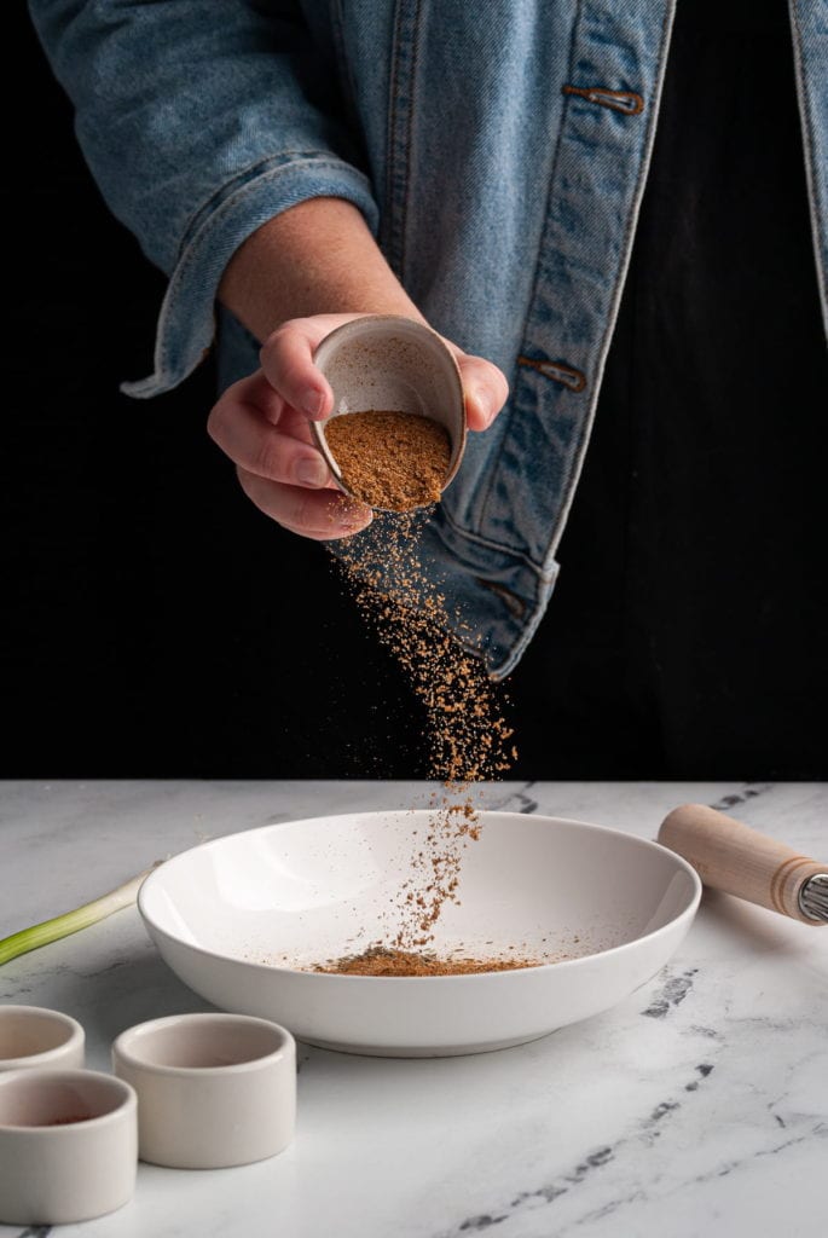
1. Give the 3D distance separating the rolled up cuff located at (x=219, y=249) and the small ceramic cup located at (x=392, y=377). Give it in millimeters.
170
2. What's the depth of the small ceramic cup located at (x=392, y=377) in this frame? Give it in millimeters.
883
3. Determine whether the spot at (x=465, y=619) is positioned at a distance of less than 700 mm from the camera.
Nope.
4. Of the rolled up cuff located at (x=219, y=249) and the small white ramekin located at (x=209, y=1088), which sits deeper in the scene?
rolled up cuff
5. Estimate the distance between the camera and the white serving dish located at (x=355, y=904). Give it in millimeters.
894
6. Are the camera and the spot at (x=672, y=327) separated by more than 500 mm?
Yep.
